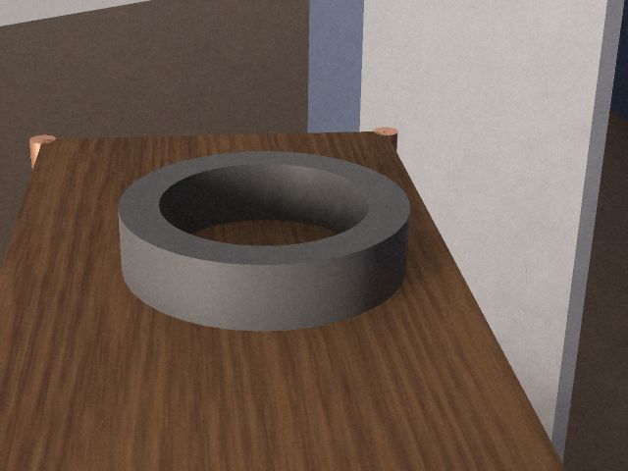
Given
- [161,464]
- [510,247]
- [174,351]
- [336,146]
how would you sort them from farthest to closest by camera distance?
1. [510,247]
2. [336,146]
3. [174,351]
4. [161,464]

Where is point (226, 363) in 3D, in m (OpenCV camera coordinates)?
(-0.027, 0.040, 0.338)

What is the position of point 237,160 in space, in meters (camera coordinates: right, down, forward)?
(-0.030, -0.030, 0.432)

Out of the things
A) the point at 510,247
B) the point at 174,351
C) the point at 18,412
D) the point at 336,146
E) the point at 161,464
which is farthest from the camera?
the point at 510,247

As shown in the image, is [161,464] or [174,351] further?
[174,351]

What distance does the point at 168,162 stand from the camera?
0.496 metres

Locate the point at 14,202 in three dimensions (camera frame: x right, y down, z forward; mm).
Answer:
(-916, -100, 3342)

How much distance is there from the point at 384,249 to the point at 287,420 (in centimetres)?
8.0

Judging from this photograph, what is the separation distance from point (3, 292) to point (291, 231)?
0.371 feet

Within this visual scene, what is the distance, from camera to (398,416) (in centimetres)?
31.3

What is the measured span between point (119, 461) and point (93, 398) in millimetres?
33

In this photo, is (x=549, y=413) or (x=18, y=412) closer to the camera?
(x=18, y=412)

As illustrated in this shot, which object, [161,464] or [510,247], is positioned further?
[510,247]

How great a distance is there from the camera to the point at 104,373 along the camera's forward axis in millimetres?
332

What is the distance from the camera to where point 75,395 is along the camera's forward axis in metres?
0.320

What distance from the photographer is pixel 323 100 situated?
133.15 inches

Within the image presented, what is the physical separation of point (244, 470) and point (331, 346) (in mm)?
69

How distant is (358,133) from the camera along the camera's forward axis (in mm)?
535

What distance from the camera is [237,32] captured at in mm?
5290

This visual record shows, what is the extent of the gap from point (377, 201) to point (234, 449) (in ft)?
0.423

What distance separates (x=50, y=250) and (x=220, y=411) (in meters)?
0.128

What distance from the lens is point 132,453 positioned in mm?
295

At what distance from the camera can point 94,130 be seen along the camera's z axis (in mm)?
3954
